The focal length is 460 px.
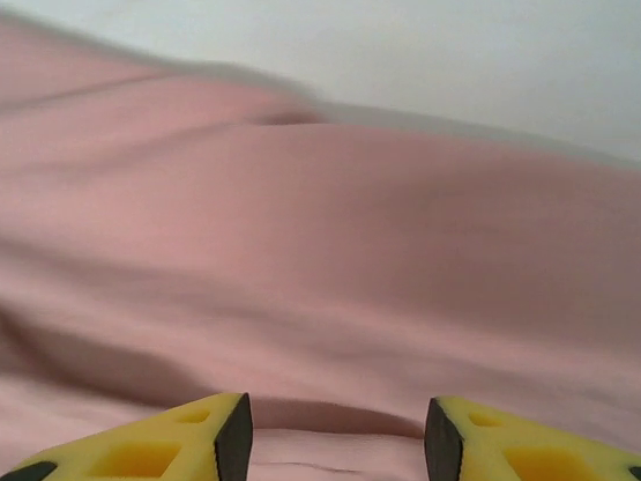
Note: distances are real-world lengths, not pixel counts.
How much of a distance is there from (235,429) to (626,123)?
0.549 feet

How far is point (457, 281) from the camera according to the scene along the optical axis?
164 millimetres

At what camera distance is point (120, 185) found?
0.602 ft

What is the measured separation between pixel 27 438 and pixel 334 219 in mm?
149

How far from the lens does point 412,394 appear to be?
0.16 meters

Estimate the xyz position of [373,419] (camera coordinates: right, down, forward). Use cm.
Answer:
(2.0, 6.6, 16.4)

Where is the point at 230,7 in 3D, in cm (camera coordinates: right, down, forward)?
(-3.6, -9.2, 18.3)

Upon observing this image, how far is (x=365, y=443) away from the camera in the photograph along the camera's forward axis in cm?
16.4

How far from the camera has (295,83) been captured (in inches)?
6.98

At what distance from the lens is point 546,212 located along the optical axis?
16.2 centimetres

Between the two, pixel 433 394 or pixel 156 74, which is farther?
pixel 156 74

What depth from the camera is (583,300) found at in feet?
0.52

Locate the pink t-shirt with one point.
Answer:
(335, 267)

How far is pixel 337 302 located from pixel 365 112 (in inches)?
2.85

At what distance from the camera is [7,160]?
190 mm

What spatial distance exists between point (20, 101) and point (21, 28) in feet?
0.10

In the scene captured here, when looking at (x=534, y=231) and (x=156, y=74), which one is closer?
(x=534, y=231)
